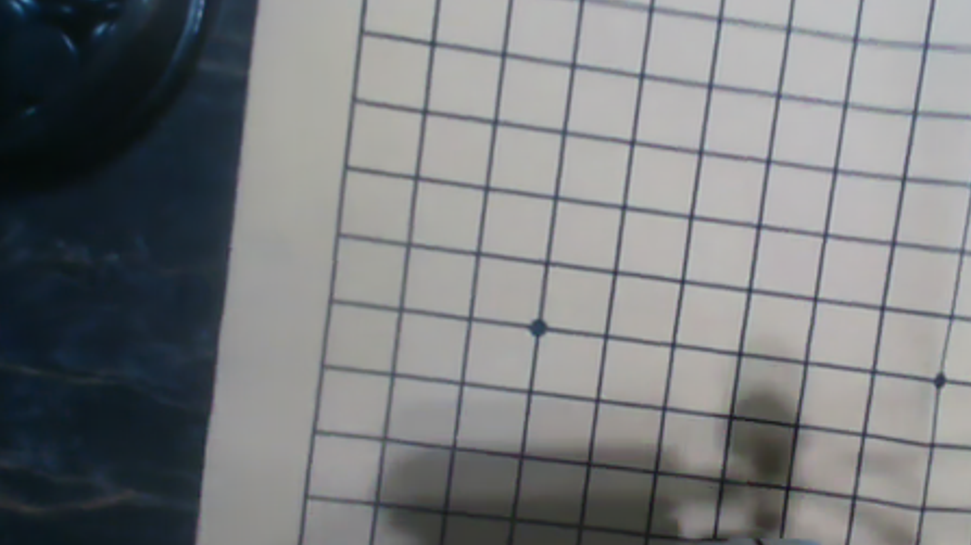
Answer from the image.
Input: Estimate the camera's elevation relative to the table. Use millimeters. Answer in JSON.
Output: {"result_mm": 339}
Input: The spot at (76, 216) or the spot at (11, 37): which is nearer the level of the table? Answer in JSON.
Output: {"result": "spot at (76, 216)"}
